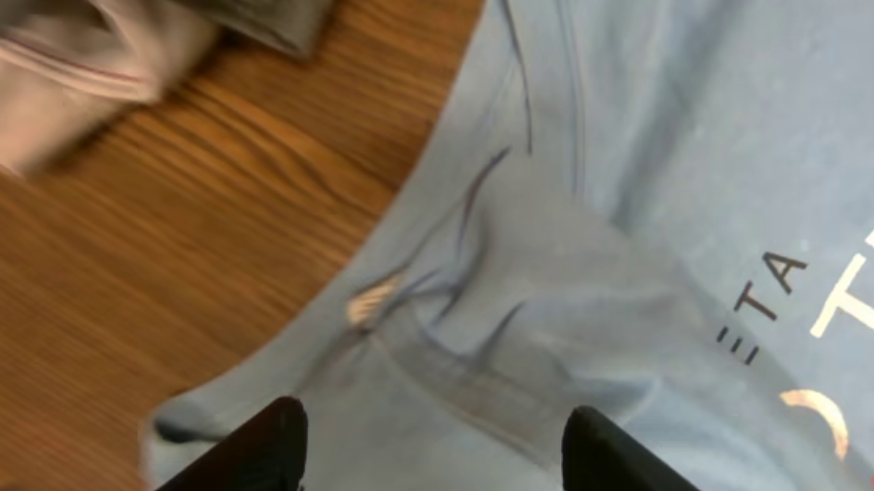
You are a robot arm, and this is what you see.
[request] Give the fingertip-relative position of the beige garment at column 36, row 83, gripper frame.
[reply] Left by 12.7 cm, up by 4.9 cm, forward by 9.4 cm
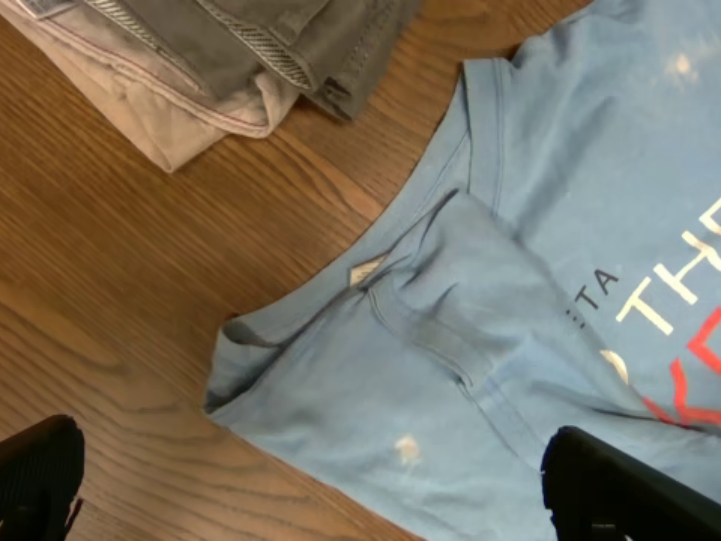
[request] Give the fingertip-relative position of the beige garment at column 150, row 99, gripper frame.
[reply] Left by 8.5 cm, up by 4.2 cm, forward by 19.0 cm
